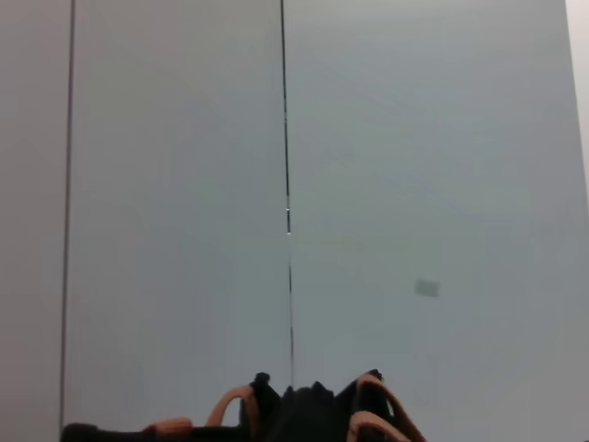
Question: please estimate depth for point (423, 328)
Answer: Estimated at 756mm.

Question: Work out how far point (202, 98) is from the camera's viewpoint.
Answer: Its depth is about 668mm.

Question: What distance is point (515, 175) from the camera at?
Answer: I'd say 733mm.

